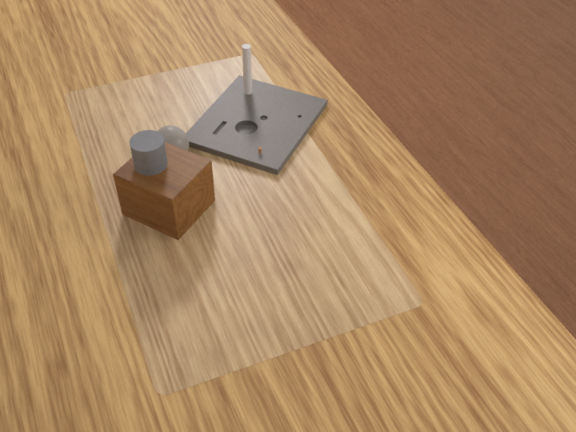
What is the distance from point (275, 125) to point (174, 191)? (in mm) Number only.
195
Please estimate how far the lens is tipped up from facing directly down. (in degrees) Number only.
44
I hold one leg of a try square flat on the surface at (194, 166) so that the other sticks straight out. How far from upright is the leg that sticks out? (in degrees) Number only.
0
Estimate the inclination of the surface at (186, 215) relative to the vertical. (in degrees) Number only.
0
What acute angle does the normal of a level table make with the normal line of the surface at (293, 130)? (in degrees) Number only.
0
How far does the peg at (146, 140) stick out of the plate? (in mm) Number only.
30
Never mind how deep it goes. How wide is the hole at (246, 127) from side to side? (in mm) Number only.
27
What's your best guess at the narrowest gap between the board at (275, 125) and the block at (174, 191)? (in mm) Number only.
58
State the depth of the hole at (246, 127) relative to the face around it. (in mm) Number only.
6
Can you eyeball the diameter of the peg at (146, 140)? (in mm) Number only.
33
